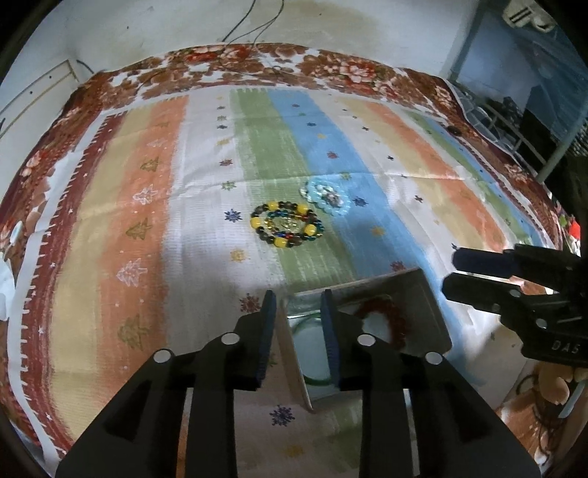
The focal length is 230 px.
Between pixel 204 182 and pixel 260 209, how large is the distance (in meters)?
0.097

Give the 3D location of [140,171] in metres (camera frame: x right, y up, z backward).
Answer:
(-0.263, 0.120, -0.296)

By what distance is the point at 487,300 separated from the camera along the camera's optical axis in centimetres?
8.7

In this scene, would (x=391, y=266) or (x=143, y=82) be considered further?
(x=143, y=82)

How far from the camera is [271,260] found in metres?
0.256

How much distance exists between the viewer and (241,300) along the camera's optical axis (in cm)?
22.0

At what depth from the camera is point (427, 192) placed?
39.3cm

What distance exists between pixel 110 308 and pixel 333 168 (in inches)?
15.07

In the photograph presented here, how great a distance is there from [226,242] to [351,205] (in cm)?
18.6

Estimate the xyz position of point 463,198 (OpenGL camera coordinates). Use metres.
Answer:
(0.388, 0.104, -0.420)

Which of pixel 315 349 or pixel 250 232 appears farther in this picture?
pixel 250 232

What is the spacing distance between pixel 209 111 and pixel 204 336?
0.473 meters

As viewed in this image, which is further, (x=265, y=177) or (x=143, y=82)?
(x=143, y=82)

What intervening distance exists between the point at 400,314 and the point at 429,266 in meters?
0.104

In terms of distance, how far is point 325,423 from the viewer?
164 mm

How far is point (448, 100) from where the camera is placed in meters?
0.847

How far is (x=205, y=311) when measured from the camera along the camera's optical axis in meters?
0.203

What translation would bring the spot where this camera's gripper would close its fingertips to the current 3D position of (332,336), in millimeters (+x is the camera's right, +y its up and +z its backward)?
(14, -2, 48)

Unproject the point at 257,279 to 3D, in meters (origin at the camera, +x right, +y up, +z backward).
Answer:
(-0.044, -0.039, -0.238)

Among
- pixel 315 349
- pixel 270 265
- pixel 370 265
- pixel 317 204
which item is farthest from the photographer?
pixel 317 204

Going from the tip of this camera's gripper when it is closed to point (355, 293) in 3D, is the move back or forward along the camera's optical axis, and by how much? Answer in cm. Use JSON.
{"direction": "forward", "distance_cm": 7.5}

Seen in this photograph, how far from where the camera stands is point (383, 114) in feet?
1.948

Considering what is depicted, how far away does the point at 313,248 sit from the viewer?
27.6 centimetres

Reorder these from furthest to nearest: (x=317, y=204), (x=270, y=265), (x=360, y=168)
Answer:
1. (x=360, y=168)
2. (x=317, y=204)
3. (x=270, y=265)

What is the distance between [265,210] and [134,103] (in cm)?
58.1

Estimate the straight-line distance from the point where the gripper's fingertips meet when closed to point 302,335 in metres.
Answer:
0.098

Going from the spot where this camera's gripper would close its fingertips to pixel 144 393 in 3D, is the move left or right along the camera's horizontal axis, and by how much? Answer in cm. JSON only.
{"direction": "left", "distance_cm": 4.6}
